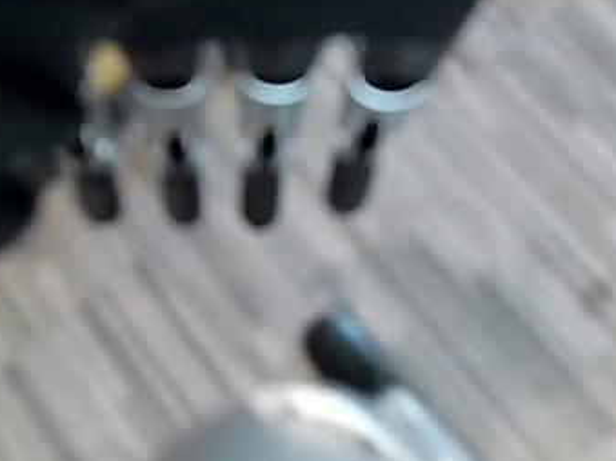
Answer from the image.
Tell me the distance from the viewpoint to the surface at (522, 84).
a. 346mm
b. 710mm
b.
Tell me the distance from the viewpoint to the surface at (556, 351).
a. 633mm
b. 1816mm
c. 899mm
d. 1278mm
a.
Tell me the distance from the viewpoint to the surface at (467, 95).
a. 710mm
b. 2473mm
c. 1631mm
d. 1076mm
a.
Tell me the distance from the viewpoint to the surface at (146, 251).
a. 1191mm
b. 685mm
b.
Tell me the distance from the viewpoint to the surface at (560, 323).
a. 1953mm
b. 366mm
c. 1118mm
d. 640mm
d.
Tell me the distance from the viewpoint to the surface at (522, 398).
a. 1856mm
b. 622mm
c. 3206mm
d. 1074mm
b.
